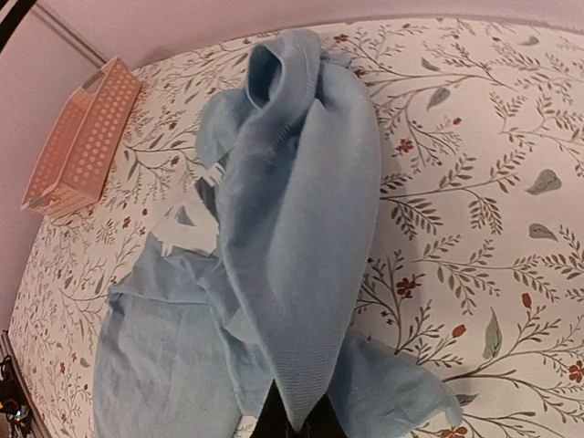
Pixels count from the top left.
### Taking point (x=512, y=349) as the closer one, how much farther is point (x=455, y=222)? I need it in inches.
Approximately 1.9 inches.

### Give me the range from the camera to point (x=424, y=62). I need it in inches.
Approximately 10.3 inches.

### Of point (x=420, y=188) and point (x=517, y=295), which lies nearer to the camera?
Point (x=517, y=295).

### Judge whether point (x=418, y=174) lies more than 6 inches away from the camera. True or false?
True.

### If you measured straight from point (x=420, y=188) to point (x=424, y=62) with a ruler, what would you get? I need it in inches.
Approximately 5.6 inches.

### Give the 3D distance separating point (x=517, y=295) and point (x=208, y=151). I need it in inches.
Approximately 12.3 inches.

### Please give distance of point (x=512, y=349) from point (x=455, y=222). I need it in inches.
Approximately 3.8 inches.

### Tell me the distance between the camera and point (x=208, y=151). I need it in inches.
Approximately 12.7 inches.

